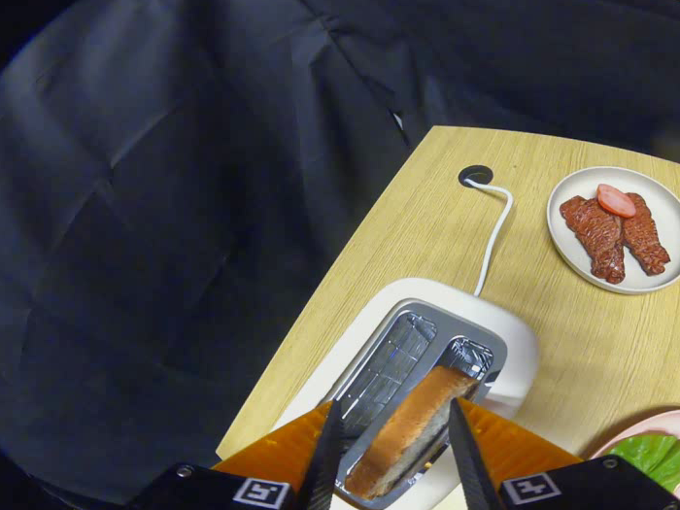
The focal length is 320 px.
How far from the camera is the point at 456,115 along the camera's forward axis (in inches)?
28.97

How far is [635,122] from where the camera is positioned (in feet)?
1.102

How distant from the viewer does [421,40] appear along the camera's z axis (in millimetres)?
557

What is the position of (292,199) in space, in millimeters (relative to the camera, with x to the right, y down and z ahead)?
(-128, -168, 831)

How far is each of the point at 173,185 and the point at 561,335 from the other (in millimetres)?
722

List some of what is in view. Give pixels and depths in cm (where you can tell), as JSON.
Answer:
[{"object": "leafy greens", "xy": [659, 457]}, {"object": "wooden table", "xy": [599, 358], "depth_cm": 22.5}, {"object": "white toaster", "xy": [513, 350], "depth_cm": 14.5}]

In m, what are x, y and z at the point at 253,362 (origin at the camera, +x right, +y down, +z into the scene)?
(-0.246, 0.326, 0.799)

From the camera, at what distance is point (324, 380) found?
0.194 m

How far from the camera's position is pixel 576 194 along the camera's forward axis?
0.330 metres

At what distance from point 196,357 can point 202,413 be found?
194mm

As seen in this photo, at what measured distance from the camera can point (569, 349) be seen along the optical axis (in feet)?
0.823

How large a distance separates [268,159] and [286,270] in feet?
1.099

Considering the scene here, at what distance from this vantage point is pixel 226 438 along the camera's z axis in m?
0.428

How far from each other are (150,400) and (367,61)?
1092 millimetres

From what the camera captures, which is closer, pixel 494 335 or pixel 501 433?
pixel 501 433

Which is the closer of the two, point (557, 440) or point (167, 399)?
point (557, 440)

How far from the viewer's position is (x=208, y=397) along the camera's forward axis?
2.344 feet

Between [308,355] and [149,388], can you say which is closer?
[308,355]
